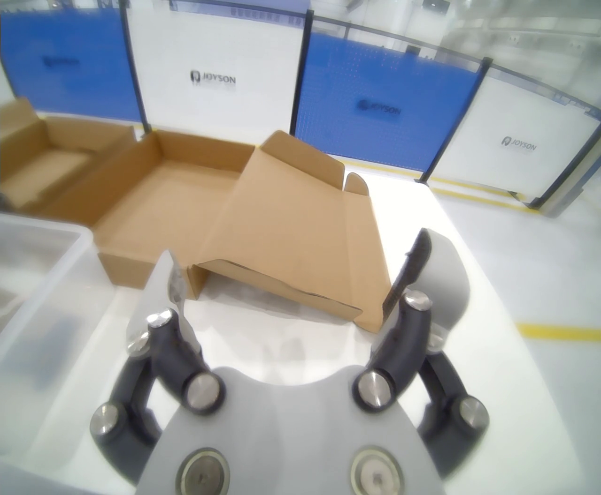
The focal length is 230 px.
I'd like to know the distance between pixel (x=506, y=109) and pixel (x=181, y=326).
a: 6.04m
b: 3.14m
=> b
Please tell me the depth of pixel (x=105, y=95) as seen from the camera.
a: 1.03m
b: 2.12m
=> b
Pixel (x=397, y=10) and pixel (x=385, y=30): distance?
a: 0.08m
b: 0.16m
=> b
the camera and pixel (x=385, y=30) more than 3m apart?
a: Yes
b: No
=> b
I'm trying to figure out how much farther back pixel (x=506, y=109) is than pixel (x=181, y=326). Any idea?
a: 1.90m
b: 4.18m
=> a
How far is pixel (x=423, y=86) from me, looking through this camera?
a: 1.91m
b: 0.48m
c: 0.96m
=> a
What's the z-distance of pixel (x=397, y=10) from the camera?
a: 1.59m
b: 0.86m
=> a
